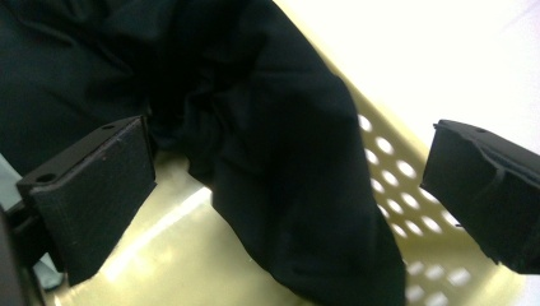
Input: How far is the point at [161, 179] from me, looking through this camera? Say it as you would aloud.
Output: nineteen centimetres
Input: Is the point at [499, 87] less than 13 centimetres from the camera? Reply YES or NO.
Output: NO
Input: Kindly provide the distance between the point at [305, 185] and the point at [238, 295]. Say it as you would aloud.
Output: nine centimetres
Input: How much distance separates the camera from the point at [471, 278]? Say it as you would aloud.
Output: eleven centimetres
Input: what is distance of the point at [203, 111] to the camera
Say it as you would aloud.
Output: fifteen centimetres
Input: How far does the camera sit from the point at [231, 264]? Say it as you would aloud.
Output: eighteen centimetres
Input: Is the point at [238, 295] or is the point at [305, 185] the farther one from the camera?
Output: the point at [238, 295]
